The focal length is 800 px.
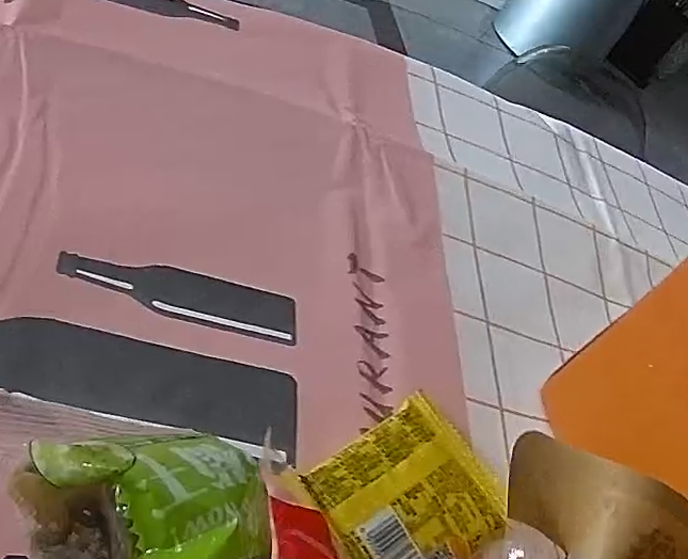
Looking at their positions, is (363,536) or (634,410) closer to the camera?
(363,536)

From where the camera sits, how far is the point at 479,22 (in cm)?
167.7

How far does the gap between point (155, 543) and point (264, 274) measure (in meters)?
0.223

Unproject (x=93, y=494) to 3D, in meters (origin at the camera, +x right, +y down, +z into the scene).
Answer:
(-0.040, 0.035, 0.122)

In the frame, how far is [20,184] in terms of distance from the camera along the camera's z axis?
30.7 cm

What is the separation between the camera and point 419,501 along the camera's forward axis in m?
0.285

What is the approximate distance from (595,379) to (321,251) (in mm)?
137

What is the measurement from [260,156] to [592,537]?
0.803ft

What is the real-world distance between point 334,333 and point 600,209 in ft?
0.862

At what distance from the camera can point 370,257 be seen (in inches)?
14.79

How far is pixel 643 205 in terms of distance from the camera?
557mm

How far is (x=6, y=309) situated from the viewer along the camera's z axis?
268mm

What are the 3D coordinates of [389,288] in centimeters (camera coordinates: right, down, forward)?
(2.1, 0.4, 36.8)

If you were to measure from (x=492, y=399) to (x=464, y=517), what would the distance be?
7.6 cm

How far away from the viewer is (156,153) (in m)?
0.353

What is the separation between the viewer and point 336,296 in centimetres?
34.8

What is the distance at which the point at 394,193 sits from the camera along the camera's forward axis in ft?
1.354

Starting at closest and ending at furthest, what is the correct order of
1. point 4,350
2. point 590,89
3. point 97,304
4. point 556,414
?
point 4,350
point 97,304
point 556,414
point 590,89

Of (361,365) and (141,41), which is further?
(141,41)

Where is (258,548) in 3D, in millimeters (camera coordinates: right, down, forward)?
(-13, 44, 126)

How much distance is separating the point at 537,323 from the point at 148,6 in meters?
0.271

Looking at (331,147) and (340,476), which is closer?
(340,476)

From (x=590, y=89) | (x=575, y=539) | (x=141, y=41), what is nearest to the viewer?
(x=575, y=539)
